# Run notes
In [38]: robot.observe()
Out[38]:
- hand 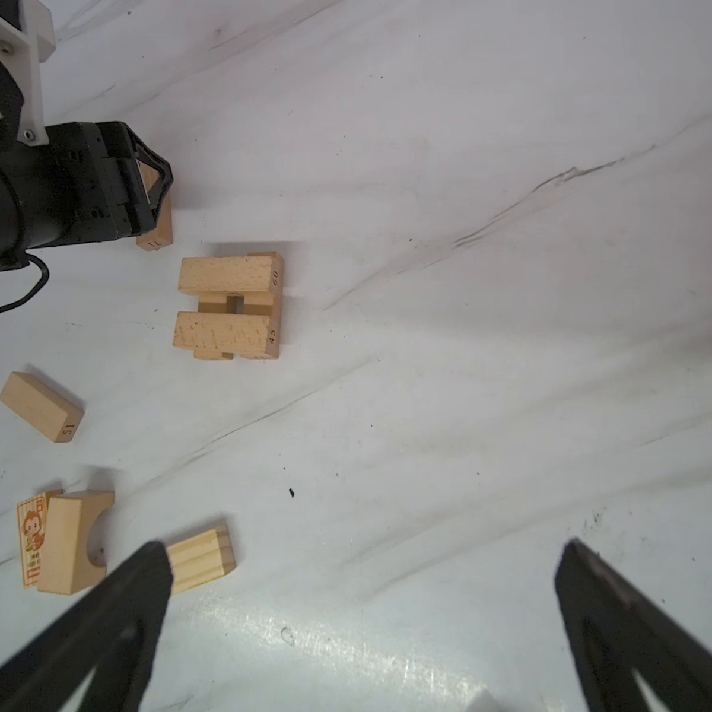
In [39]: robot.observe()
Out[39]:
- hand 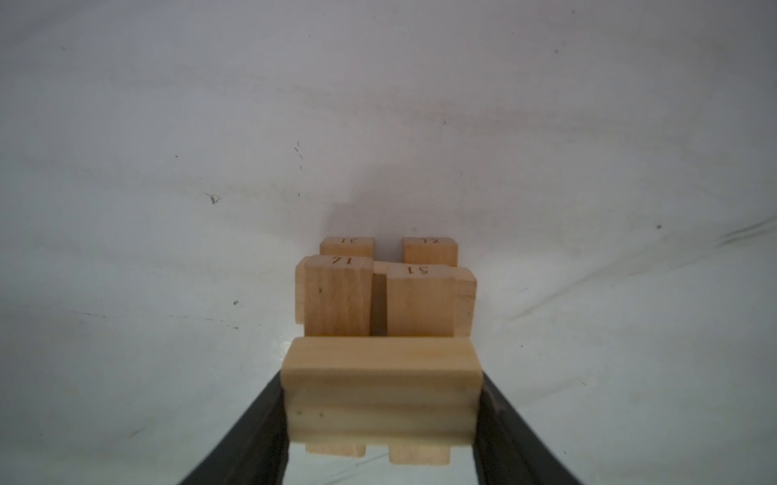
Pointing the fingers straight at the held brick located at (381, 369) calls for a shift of 1 mm right and 18 mm up.
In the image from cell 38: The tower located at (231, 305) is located 246 mm from the end effector's fingertips.
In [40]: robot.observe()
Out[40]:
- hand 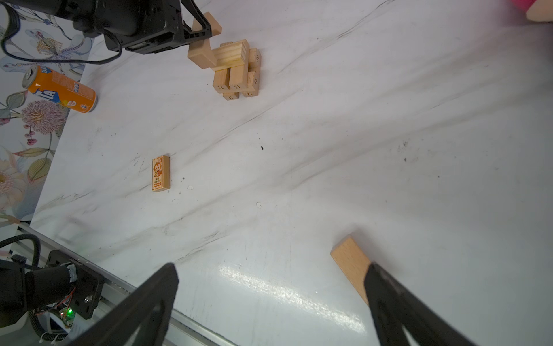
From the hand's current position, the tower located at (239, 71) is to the left.
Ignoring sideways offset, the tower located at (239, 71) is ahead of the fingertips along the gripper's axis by 267 mm.
